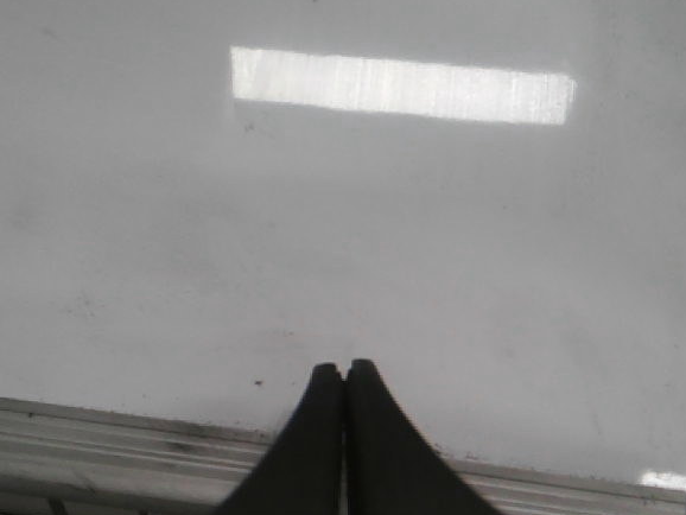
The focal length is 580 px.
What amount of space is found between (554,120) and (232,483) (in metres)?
0.125

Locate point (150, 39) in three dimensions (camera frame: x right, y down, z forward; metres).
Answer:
(-0.053, -0.059, 0.159)

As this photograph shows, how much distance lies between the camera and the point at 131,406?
146mm

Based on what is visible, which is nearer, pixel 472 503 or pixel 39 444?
pixel 472 503

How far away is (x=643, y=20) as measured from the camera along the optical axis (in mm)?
161

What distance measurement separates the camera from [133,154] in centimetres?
15.5

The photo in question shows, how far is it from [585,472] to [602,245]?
57 mm

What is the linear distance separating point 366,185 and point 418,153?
17 millimetres

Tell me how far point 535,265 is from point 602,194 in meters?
0.027

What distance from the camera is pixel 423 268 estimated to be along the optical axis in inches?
5.97

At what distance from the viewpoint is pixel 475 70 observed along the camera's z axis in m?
0.159

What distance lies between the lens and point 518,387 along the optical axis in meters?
0.147

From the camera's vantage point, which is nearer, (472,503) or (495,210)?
(472,503)

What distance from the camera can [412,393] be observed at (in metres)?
0.147

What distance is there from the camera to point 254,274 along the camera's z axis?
0.151 m

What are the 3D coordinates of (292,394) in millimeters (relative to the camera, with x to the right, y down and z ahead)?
(-13, 34, 147)

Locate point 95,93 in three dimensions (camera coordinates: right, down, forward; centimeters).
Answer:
(-6.6, -4.4, 15.7)

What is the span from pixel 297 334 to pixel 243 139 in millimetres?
54

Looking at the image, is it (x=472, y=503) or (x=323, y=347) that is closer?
(x=472, y=503)

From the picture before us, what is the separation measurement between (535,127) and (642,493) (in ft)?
0.314

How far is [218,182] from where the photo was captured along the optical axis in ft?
0.506
